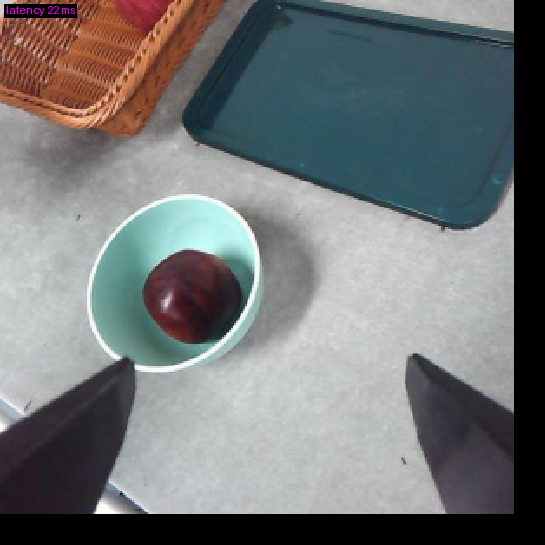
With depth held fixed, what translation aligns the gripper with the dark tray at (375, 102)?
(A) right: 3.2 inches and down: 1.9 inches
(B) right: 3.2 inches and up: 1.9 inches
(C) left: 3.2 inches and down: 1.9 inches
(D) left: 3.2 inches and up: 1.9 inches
(B) right: 3.2 inches and up: 1.9 inches
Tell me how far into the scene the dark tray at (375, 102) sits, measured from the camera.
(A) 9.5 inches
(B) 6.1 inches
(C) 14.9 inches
(C) 14.9 inches
